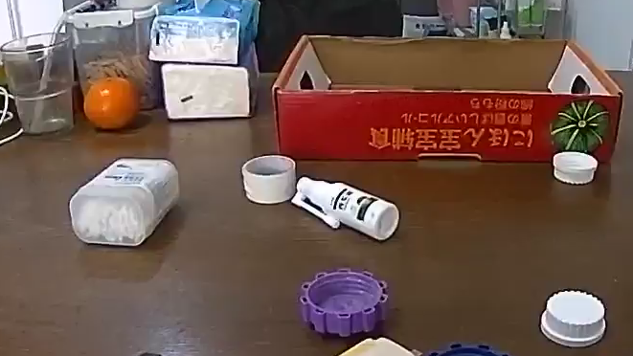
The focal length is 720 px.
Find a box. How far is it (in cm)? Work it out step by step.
Location: (347, 96)
Edges: (274, 97), (620, 101)
Apparent size = sqrt((620 - 274)^2 + (101 - 97)^2) = 346 px
Physical size ≈ 32.0 cm
Distance from the camera = focal length * physical size / apparent size = 720 * 32.0 / 346 = 66.6 cm
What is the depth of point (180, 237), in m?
0.533
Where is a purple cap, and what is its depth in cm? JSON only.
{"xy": [341, 303], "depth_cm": 44.2}
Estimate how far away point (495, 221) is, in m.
0.566
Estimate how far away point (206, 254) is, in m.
0.514
